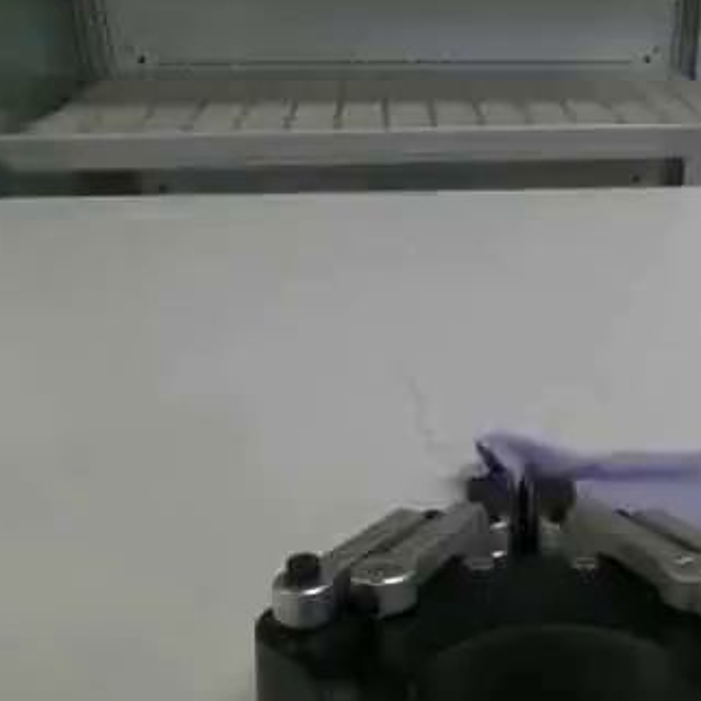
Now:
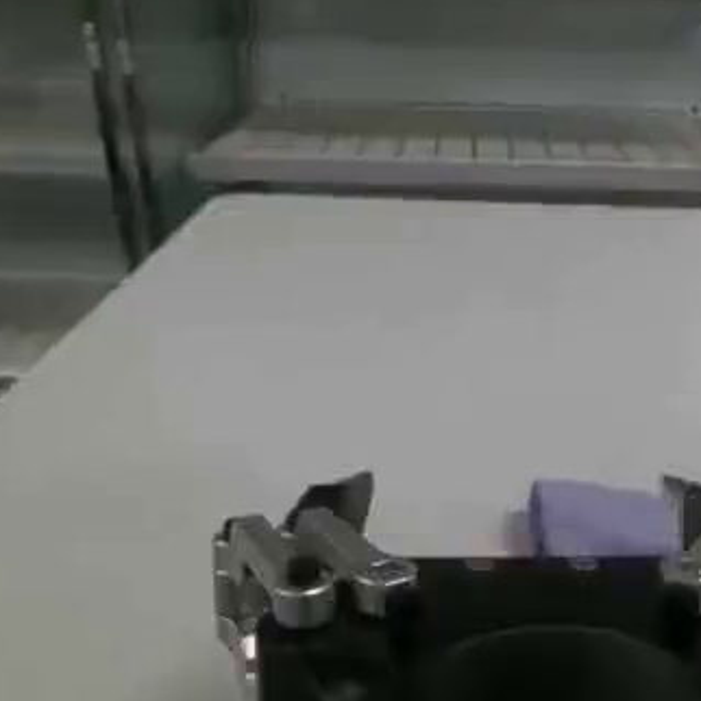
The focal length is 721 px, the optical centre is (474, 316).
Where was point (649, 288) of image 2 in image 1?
[671, 334]
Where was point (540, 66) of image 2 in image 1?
[461, 12]
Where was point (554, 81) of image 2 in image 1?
[478, 30]
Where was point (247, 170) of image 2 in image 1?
[81, 156]
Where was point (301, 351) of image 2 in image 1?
[5, 555]
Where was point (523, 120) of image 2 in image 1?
[444, 79]
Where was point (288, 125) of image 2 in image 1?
[145, 94]
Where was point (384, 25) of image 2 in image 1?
out of view
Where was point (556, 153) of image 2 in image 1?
[487, 117]
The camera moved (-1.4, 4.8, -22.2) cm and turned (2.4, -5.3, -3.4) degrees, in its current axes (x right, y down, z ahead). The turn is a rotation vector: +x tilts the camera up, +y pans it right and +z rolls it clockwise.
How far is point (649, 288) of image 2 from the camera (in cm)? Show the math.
Match in image 1: (671, 334)
Lens distortion: small
Corrected for the turn = (671, 334) rotated by (-2.4, 5.3, 3.4) degrees = (743, 379)
Shift in x = 743 − 649 = 94 px
Pixels from centre = 743 − 474 = 269 px
Depth = (focal length × move right − pixels from centre × move ahead) / shift = (721 × (-1.4) − 269 × (-22.2)) / 94 = (-1009.4 − (-5971.8)) / 94 = 4962.4 / 94 = 52.8 cm
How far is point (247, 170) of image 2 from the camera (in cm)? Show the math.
Match in image 1: (81, 156)
Lens distortion: small
Corrected for the turn = (81, 156) rotated by (-2.4, 5.3, 3.4) degrees = (175, 174)
Shift in x = 175 − 247 = -72 px
Pixels from centre = 175 − 474 = -299 px
Depth = (focal length × move right − pixels from centre × move ahead) / shift = (721 × (-1.4) − (-299) × (-22.2)) / (-72) = (-1009.4 − 6637.8) / (-72) = -7647.2 / (-72) = 106.2 cm
